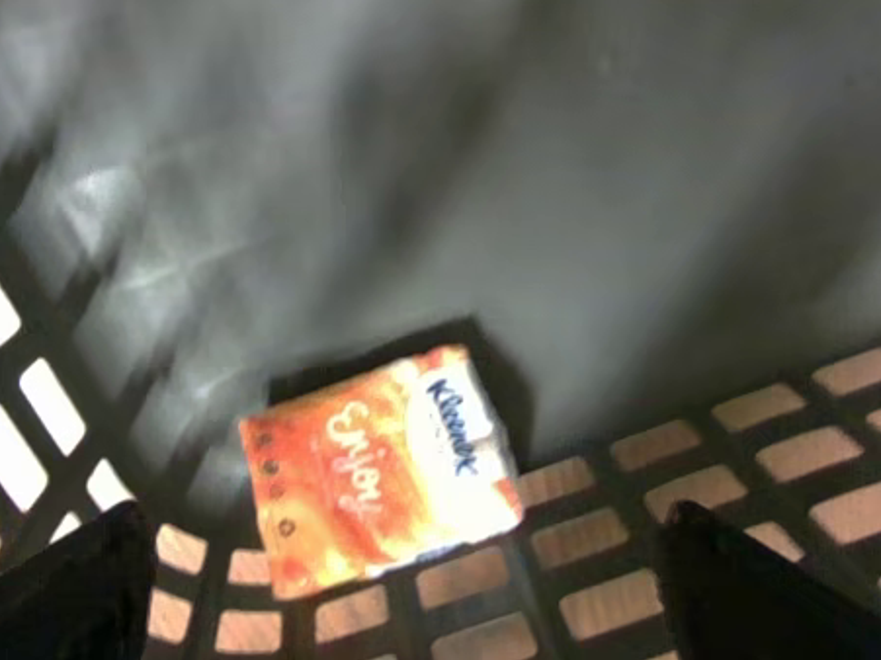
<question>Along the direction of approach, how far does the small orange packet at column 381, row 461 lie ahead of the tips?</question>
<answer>76 mm</answer>
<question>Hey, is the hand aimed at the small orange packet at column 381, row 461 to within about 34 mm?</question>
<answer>No</answer>
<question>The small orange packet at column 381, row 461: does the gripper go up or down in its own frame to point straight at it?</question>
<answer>Down</answer>
